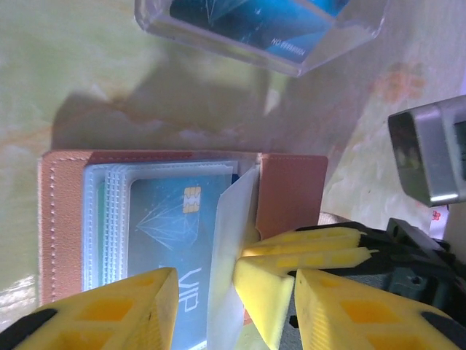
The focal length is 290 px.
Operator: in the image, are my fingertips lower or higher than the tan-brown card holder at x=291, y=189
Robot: Lower.
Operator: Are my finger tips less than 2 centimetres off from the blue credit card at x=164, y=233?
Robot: No.
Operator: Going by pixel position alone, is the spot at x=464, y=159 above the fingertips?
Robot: Yes.
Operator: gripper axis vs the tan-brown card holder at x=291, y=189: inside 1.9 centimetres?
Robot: No.
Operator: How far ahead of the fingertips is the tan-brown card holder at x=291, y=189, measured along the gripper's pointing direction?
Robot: 7.7 centimetres.
